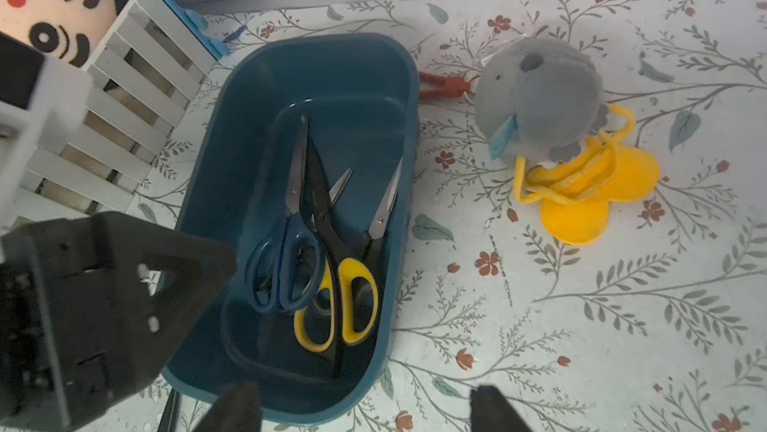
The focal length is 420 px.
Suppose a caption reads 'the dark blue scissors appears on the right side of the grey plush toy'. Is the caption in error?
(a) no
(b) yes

(b) yes

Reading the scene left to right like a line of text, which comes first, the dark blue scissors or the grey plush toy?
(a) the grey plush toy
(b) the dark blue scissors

(b) the dark blue scissors

